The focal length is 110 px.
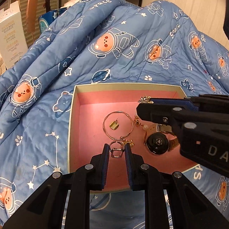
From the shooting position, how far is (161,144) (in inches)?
6.04

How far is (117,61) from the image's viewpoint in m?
0.24

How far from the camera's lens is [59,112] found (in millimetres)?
179

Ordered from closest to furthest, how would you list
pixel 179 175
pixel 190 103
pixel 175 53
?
pixel 179 175, pixel 190 103, pixel 175 53

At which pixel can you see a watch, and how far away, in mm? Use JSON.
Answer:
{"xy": [158, 143], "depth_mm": 155}

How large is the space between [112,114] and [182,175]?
14.8 centimetres

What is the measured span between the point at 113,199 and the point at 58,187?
9.5 cm

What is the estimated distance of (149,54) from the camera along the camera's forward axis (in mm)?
249

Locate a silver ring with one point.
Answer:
[117, 151]

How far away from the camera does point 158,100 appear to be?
10.8 centimetres

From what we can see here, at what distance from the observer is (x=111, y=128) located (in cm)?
17.5

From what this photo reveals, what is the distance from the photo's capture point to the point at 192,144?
0.138 feet

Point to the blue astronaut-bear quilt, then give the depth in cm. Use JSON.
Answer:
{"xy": [118, 53], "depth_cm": 21.7}

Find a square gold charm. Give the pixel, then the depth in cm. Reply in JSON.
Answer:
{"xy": [114, 125], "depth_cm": 17.7}

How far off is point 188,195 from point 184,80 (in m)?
0.34

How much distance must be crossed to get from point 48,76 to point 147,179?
22.7 cm

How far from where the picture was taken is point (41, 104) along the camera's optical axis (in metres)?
0.18

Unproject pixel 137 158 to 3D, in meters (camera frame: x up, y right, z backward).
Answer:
(-0.039, 0.021, -0.091)

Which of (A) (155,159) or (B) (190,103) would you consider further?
(A) (155,159)

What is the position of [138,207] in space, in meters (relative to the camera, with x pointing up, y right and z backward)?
(-0.127, 0.032, -0.104)

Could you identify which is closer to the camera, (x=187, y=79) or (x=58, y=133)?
(x=58, y=133)
